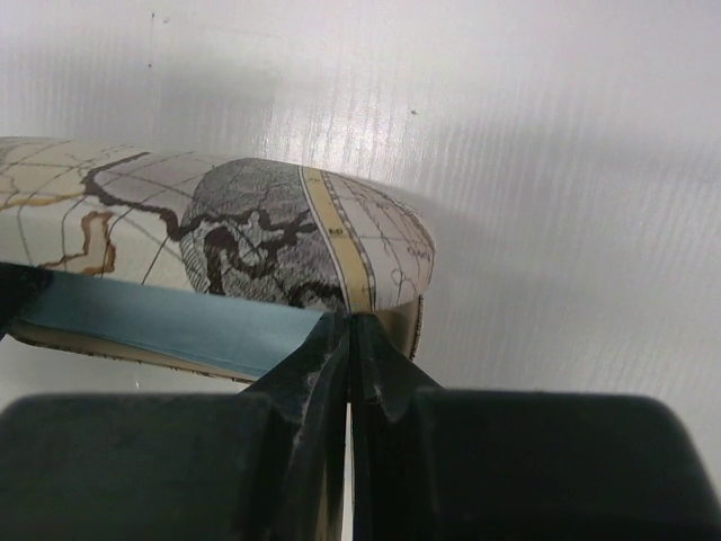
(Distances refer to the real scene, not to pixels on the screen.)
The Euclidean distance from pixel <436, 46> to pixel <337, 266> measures 88 mm.
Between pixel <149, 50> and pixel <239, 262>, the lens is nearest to pixel <239, 262>.
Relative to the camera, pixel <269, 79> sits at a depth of 151 mm.
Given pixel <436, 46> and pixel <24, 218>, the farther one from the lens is pixel <436, 46>.
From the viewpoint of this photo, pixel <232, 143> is 157 mm away.
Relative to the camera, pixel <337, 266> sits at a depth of 99 mm.
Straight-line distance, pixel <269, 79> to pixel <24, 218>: 89 mm.
